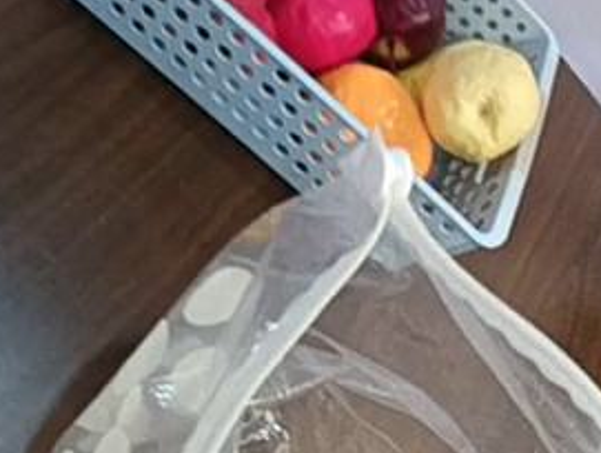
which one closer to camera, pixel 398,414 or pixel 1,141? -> Should be pixel 1,141.
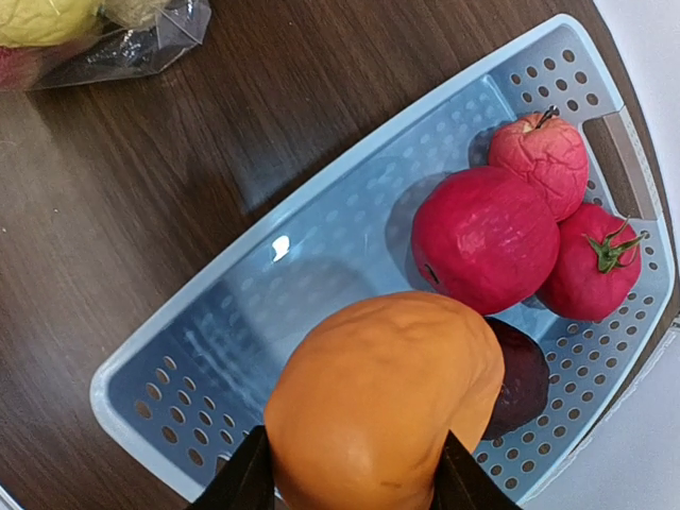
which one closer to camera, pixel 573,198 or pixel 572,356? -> Should be pixel 573,198.
